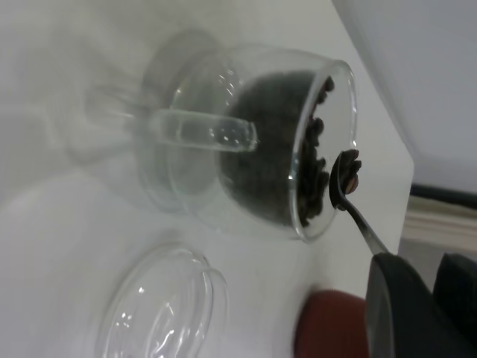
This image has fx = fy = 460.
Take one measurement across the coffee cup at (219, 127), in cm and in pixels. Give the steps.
Real size ≈ 10.8 cm
Endpoints: (203, 222), (233, 47)
Apparent size = √((233 - 203)² + (222 - 47)²) = 178 px
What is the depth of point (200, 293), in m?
0.292
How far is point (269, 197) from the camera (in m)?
0.199
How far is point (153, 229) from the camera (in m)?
0.240
